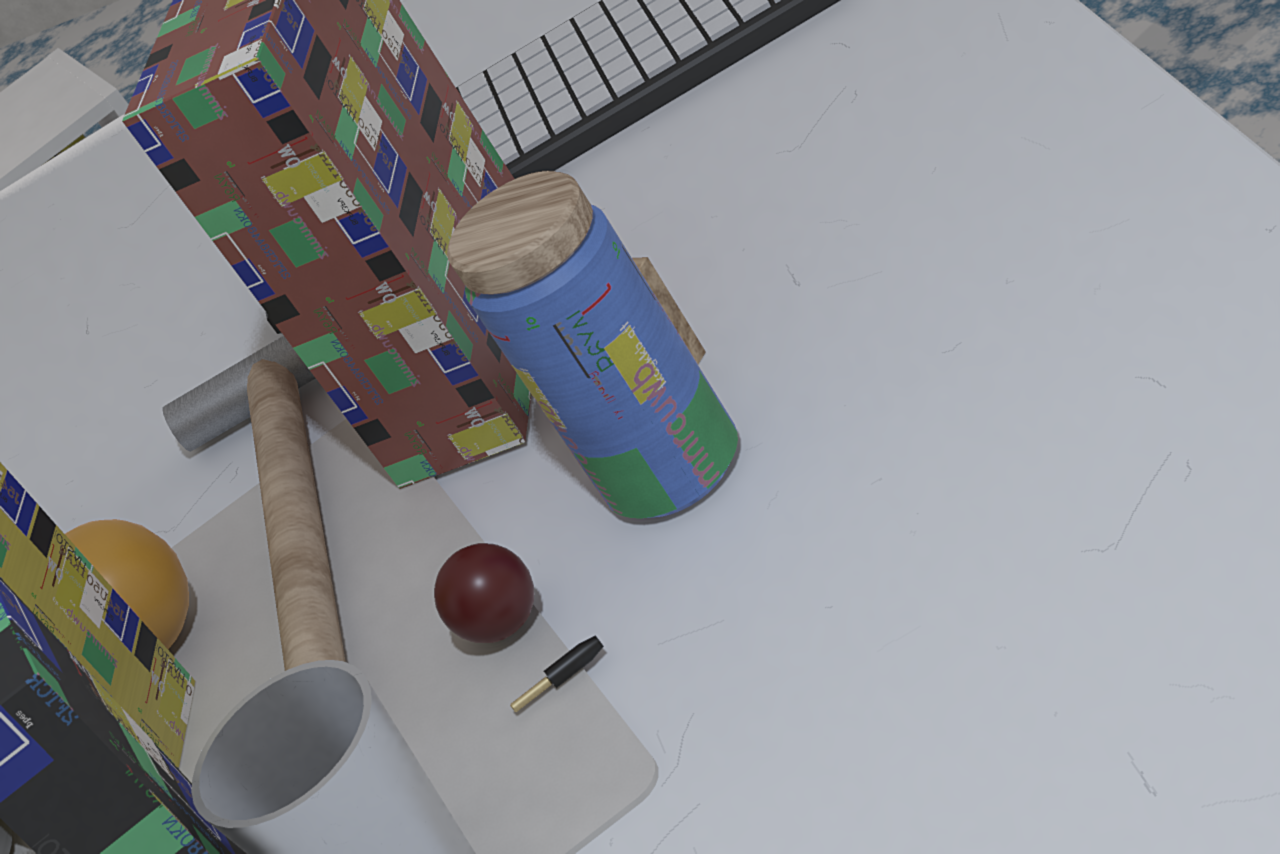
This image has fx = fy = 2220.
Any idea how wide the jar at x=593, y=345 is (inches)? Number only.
2.4
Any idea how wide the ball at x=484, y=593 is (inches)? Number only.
1.5
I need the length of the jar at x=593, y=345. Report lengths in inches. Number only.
5.8
